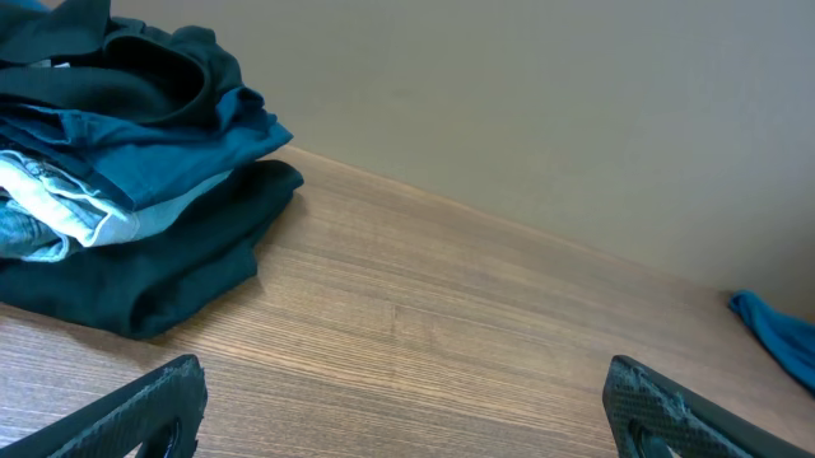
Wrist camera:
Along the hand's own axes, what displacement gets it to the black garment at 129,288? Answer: left: 16.5 centimeters / down: 6.6 centimeters / forward: 13.2 centimeters
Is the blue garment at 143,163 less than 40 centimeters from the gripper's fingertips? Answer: yes
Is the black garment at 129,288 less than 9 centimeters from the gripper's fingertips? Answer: no
